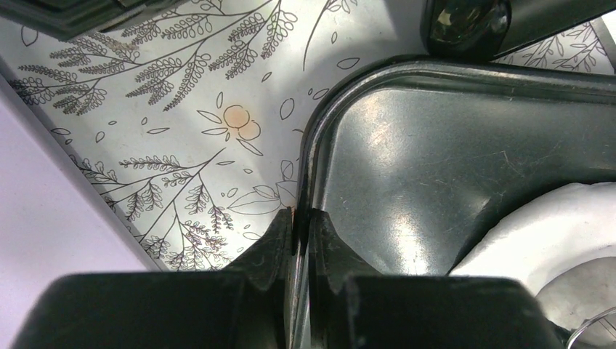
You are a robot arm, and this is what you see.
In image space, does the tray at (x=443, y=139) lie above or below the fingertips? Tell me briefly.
The tray at (x=443, y=139) appears above the fingertips in the picture.

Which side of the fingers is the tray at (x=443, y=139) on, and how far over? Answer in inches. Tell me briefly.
Approximately 2.5 in right.

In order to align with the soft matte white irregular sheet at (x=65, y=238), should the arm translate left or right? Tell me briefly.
Left!

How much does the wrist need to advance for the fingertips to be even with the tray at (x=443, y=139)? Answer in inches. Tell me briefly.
Around 1.0 in forward.

